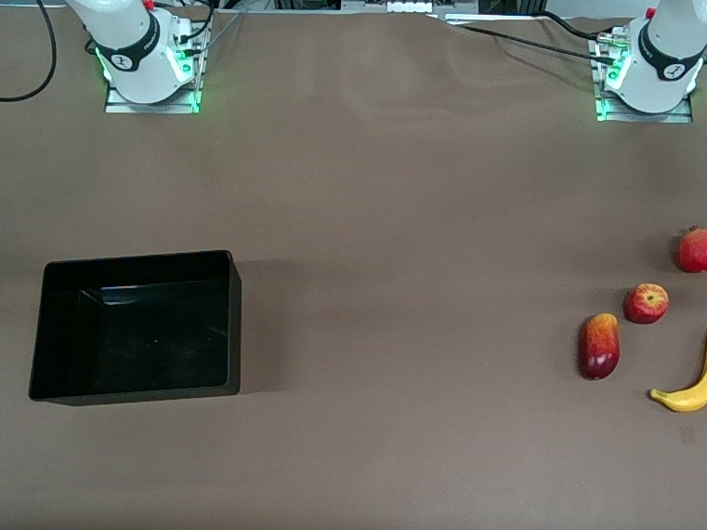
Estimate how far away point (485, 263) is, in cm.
114.6
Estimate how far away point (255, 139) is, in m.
1.24
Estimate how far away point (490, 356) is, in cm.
109.5
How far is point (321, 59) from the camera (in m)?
1.28
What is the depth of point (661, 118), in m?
1.25
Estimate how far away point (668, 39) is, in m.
1.10
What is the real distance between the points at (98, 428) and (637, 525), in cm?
92.7
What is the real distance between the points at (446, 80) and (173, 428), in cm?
87.0
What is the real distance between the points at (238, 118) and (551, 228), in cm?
67.6
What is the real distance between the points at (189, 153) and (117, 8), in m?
0.28
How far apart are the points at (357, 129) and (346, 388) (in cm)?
53.2
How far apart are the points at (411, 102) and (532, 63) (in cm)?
28.2
